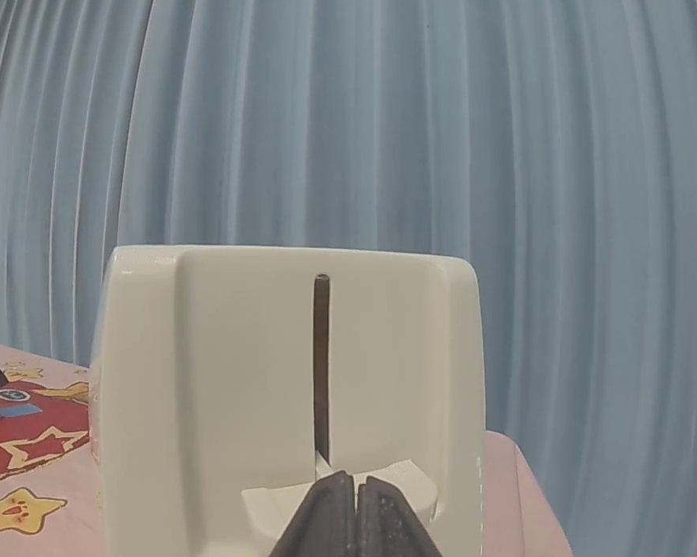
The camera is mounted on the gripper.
the surface at <316, 77> vs the surface at <163, 527> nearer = the surface at <163, 527>
the surface at <658, 30> vs the surface at <30, 167> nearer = the surface at <658, 30>
the surface at <87, 124> vs the surface at <182, 551> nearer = the surface at <182, 551>
